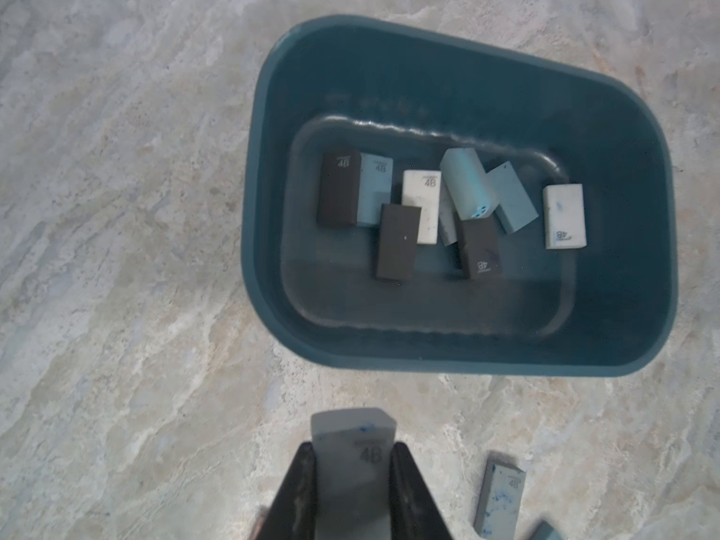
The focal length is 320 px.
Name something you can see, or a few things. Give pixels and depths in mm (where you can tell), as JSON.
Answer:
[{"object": "pale grey eraser", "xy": [352, 436], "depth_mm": 86}, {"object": "storage box", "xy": [456, 362]}]

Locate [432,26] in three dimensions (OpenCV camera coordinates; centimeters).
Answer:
(5.6, -17.6, 24.8)

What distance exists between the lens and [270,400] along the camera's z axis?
0.640 ft

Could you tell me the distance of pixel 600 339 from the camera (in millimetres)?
206

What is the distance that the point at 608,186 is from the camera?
0.226 meters

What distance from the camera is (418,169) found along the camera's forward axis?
228mm

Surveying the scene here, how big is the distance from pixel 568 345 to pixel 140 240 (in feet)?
0.927

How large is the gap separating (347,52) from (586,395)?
10.95 inches

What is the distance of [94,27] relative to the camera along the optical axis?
196mm

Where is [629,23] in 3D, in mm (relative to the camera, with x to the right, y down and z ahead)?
(243, -207, 292)

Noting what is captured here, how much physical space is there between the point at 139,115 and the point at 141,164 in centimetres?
3.0

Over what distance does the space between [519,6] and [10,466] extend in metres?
0.452

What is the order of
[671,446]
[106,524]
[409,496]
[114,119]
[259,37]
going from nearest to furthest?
1. [409,496]
2. [106,524]
3. [114,119]
4. [259,37]
5. [671,446]

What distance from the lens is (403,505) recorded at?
0.226 ft

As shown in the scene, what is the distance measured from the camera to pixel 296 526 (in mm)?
63

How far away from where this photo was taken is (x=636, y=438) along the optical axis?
25.0cm

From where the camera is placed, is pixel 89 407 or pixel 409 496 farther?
pixel 89 407

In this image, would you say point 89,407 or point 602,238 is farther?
point 602,238
